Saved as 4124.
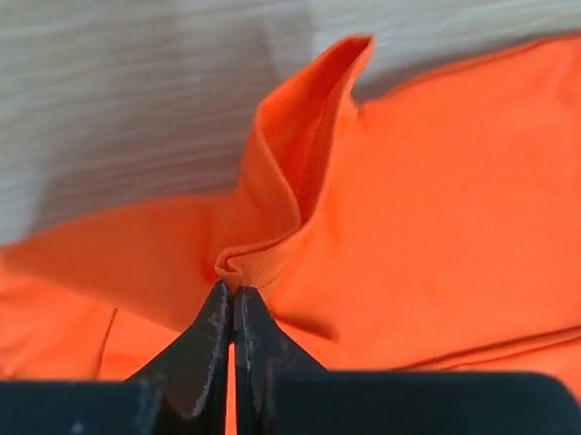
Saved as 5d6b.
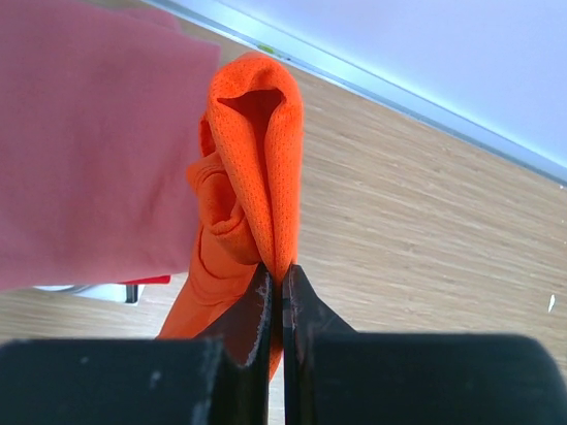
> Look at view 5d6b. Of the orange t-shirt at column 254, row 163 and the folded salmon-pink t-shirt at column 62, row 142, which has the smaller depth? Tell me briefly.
The orange t-shirt, by the look of it.
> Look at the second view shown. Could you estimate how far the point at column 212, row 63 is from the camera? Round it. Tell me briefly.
Roughly 0.33 m from the viewpoint.
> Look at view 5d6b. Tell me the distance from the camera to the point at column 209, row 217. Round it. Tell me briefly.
It's 0.15 m away.
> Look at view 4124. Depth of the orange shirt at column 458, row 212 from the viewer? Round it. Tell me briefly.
It's 0.33 m away.
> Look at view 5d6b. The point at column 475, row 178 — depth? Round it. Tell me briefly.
Close to 0.57 m.
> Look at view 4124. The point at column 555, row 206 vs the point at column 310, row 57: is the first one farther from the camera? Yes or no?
yes
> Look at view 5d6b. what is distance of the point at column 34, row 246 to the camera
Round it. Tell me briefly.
The point at column 34, row 246 sits about 0.29 m away.
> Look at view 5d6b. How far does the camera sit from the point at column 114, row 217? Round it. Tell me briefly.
Around 0.31 m.
